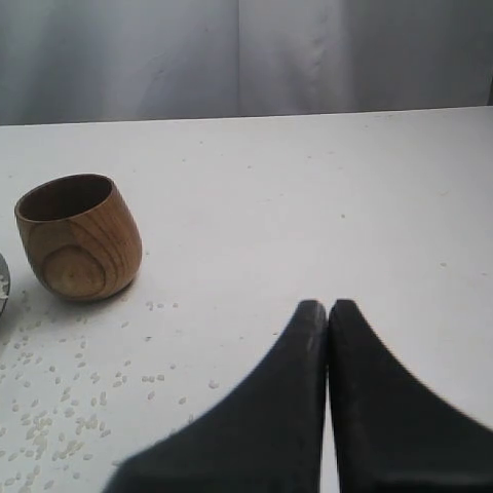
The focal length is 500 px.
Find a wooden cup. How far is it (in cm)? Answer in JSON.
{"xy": [79, 235], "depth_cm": 34.3}
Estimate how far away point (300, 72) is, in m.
0.819
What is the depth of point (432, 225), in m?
0.485
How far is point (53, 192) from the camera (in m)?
0.380
